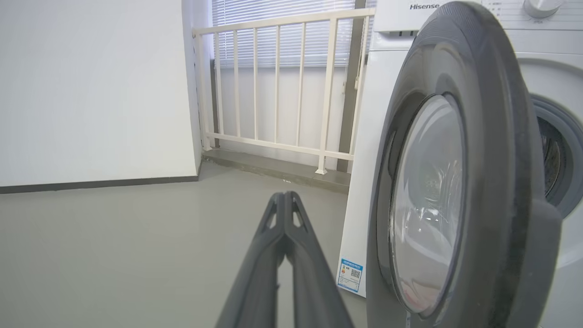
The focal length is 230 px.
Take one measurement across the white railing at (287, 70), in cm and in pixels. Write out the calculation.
True span ≈ 78.3 cm
Opposite edges: (283, 17), (295, 151)
Span in the image = sqrt((295 - 283)^2 + (151 - 17)^2) = 135 px
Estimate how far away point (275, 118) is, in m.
1.522
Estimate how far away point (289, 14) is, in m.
1.296
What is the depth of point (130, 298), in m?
0.647
